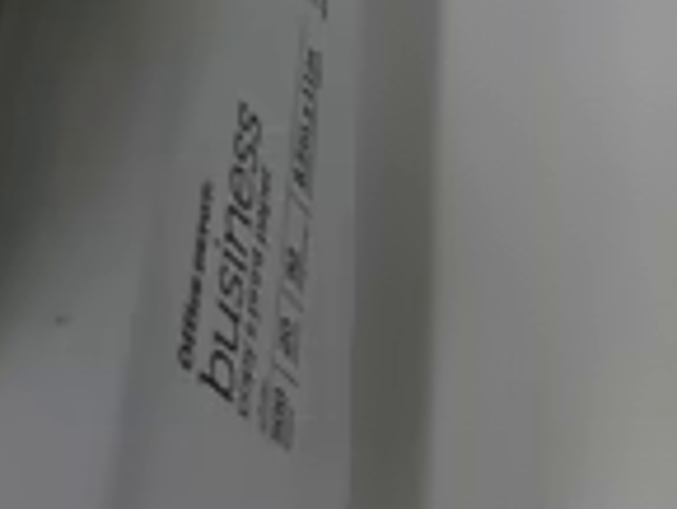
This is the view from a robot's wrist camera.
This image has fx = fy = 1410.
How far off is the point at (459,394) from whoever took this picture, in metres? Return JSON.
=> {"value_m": 0.196}
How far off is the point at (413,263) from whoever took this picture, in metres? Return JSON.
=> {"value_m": 0.208}
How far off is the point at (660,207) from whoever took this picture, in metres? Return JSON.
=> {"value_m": 0.199}
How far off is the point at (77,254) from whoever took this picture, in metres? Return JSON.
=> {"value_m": 0.157}
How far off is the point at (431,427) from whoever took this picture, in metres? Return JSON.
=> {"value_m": 0.195}
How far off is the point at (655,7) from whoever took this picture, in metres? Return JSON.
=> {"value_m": 0.216}
